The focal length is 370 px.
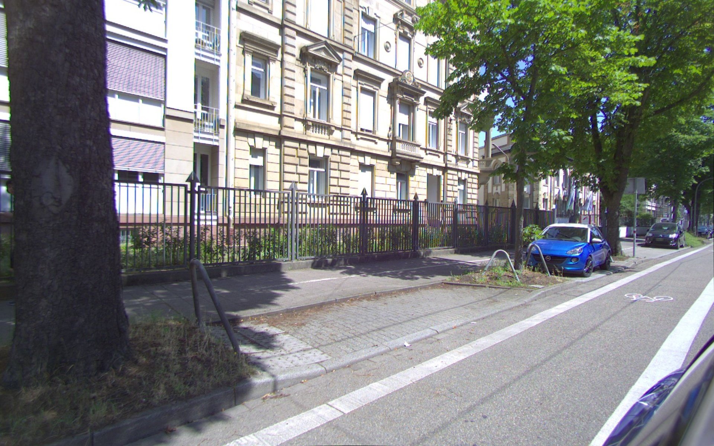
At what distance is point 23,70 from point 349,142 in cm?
1607

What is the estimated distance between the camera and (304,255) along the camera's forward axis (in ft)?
39.5

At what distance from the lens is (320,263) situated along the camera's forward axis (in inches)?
394

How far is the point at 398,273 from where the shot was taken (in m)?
9.30

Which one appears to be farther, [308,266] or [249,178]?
[249,178]

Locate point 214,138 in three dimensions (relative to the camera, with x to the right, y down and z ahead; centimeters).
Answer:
(-528, -294, 1409)

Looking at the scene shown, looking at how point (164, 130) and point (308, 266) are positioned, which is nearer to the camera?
point (308, 266)

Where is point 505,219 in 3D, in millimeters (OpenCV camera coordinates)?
(7324, 43, 17615)

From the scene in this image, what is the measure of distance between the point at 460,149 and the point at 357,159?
32.8ft

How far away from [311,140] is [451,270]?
9.46 meters

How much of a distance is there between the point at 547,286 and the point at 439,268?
2.84m

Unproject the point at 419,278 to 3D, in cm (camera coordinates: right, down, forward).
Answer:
(162, 137, 886)

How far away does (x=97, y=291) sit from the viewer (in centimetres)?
640

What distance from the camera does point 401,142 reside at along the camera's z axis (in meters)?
20.8

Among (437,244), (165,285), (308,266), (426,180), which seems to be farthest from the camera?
(426,180)

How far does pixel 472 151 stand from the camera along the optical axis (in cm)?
2640

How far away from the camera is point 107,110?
122 inches

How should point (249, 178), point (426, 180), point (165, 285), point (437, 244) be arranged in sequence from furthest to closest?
point (426, 180) > point (249, 178) > point (437, 244) > point (165, 285)

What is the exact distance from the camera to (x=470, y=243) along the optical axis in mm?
15445

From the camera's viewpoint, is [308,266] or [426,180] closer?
[308,266]

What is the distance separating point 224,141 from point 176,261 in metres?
7.53

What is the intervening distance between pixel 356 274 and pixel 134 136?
8.93 m

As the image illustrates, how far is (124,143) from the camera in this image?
12.1 m
